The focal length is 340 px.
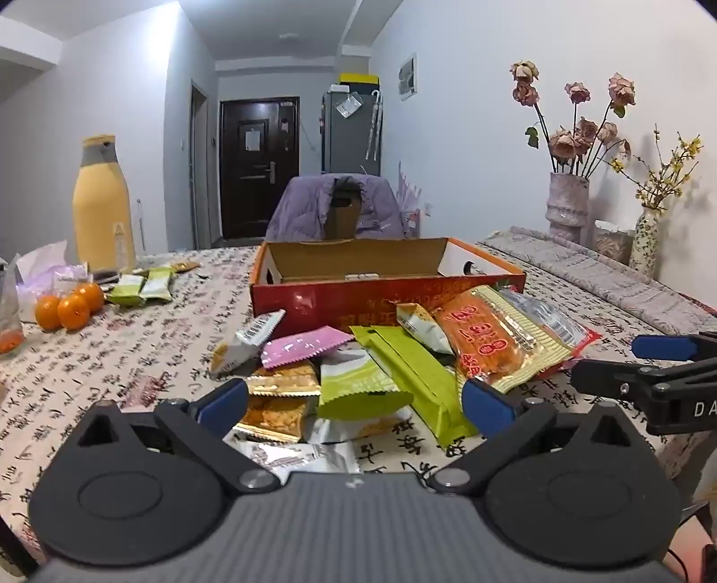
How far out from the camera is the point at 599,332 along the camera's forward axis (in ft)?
1.223

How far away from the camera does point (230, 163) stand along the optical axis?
4.305m

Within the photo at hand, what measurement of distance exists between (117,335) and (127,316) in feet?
0.215

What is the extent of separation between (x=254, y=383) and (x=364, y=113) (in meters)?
3.267

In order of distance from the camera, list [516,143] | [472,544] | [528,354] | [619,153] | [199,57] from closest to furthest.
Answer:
[472,544] < [528,354] < [619,153] < [516,143] < [199,57]

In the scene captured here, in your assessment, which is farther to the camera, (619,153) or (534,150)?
(534,150)

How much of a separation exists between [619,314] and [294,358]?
519mm

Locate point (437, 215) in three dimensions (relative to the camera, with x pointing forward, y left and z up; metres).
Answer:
(1.994, -0.505, 0.514)

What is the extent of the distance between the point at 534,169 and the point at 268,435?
4.259 feet

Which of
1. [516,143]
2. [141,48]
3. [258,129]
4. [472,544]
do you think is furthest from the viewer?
[258,129]

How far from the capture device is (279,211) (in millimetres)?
1367

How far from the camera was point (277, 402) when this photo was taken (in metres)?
0.229

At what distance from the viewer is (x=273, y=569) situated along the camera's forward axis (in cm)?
3.4

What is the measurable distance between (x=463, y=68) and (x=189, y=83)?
110.94 inches

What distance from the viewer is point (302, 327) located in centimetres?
34.4

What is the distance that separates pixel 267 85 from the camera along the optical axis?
397.0 cm

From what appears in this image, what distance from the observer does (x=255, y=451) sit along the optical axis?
18.2 cm

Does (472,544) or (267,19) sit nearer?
(472,544)

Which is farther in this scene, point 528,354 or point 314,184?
point 314,184

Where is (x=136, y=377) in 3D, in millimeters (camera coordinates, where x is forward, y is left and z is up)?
(268, 212, -76)

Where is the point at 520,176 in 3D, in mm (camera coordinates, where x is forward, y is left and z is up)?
(1181, -666, 497)

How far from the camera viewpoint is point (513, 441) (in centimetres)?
6.6

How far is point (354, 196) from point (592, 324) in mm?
1145
